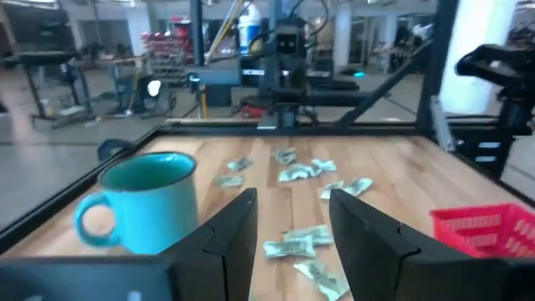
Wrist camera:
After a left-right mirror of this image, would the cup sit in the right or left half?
right

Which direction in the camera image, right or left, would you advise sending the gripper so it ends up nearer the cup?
left

